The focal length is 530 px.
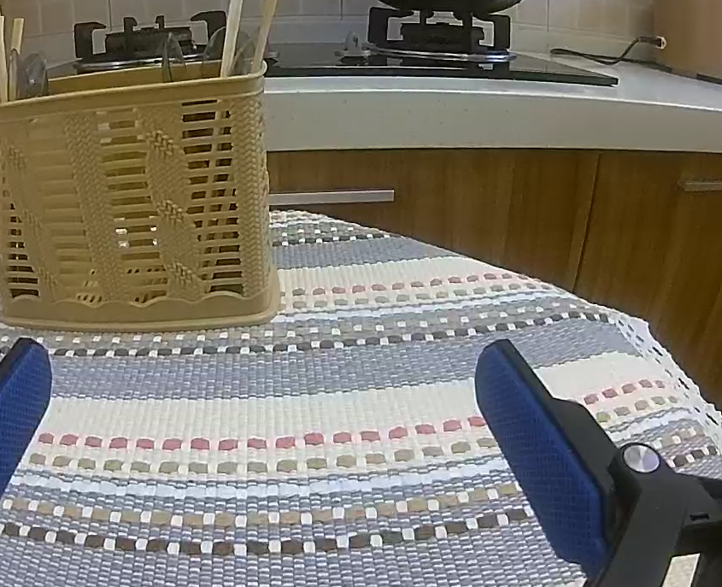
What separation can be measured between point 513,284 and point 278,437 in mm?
193

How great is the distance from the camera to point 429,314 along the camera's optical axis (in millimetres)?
320

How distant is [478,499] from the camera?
0.209 metres

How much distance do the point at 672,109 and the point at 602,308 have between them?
282 mm

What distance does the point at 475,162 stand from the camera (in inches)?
18.48

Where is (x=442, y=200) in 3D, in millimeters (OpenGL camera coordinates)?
(77, 85, -483)

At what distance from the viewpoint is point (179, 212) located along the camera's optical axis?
0.261 m

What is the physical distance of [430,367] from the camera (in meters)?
0.280

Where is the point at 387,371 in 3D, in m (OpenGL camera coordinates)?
(0.015, -0.041, -0.277)

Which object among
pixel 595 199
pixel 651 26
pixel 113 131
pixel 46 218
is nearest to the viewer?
pixel 113 131

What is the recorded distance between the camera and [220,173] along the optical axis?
255mm

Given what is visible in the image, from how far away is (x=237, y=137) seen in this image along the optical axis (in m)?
0.247

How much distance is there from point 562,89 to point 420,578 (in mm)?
454

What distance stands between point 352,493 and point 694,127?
1.701ft

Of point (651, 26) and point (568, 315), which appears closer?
point (568, 315)

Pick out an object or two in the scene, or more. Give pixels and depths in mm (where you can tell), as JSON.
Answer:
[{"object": "striped woven cloth", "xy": [270, 487], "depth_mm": 211}, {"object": "tan plastic utensil basket", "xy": [120, 196], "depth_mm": 250}, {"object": "rice cooker", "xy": [706, 17]}]

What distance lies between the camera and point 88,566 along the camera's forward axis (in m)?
0.165

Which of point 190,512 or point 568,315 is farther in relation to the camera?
point 568,315
